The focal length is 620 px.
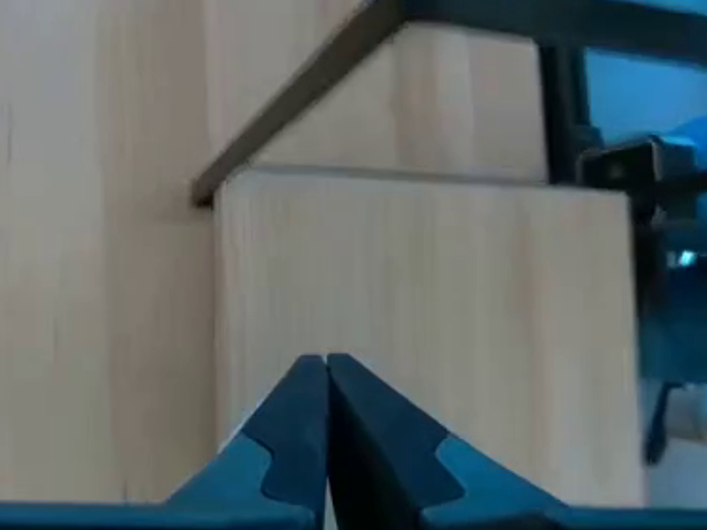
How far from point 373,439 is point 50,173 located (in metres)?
0.213

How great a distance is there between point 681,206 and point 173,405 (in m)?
0.243

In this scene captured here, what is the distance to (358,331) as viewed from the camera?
9.60 inches

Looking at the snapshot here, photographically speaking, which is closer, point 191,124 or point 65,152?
point 65,152

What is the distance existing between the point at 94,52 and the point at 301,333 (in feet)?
0.480

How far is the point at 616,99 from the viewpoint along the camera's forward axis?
40.0cm

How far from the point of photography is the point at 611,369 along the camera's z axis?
299 millimetres

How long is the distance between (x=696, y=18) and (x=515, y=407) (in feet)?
0.597

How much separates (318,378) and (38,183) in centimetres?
19.3

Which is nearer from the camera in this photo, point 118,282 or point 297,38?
point 118,282

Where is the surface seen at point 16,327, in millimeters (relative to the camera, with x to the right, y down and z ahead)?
(-133, 25, 225)

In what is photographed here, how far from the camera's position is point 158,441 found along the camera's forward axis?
248 mm

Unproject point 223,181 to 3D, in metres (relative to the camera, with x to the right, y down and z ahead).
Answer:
(-0.048, -0.031, 0.223)

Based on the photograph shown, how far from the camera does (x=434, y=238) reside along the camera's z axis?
0.860 ft

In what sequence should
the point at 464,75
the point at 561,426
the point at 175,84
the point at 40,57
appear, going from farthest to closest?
the point at 464,75 → the point at 561,426 → the point at 175,84 → the point at 40,57

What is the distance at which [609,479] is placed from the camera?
0.294 m

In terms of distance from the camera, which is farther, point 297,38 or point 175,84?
point 297,38

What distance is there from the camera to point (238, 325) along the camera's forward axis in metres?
0.222

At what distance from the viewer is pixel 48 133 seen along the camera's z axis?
236 millimetres

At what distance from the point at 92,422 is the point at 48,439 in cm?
1.8

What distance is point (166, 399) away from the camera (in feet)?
0.821

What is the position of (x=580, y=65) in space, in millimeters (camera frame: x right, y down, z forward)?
(125, -112, 367)

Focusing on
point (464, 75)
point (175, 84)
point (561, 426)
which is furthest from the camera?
point (464, 75)
